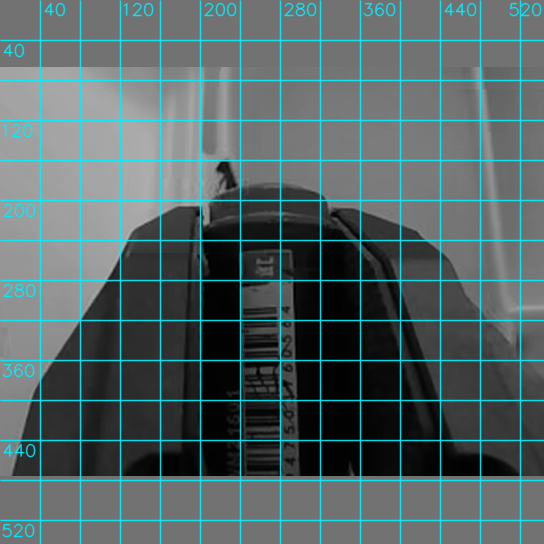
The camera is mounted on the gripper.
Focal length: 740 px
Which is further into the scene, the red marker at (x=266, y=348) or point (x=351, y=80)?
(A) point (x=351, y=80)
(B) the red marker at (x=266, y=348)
(A) point (x=351, y=80)
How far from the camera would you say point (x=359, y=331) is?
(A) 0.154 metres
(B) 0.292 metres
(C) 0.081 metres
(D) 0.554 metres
(C) 0.081 metres
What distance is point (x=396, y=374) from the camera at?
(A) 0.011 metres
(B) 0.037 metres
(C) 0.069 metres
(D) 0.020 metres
(C) 0.069 metres
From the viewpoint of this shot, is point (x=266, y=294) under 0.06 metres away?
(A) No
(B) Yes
(A) No
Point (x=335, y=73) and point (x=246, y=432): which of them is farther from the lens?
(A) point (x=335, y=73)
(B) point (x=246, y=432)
(A) point (x=335, y=73)
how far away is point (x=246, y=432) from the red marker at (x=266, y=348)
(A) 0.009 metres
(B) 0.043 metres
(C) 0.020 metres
(A) 0.009 metres
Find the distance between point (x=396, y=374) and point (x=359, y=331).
0.013 metres
